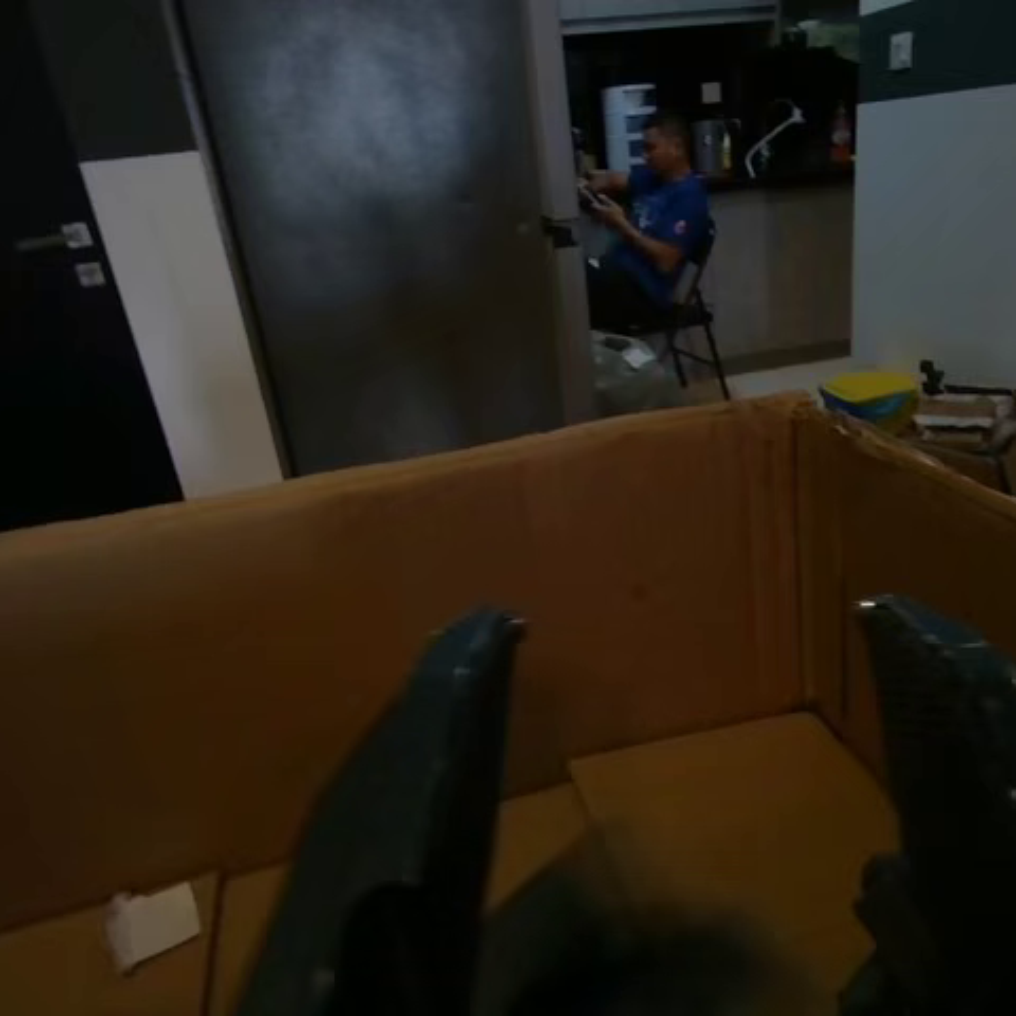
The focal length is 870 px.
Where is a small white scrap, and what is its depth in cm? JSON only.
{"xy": [140, 923], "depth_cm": 47.1}
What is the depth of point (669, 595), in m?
0.530
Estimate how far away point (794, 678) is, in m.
0.557
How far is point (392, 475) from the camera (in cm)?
47.2
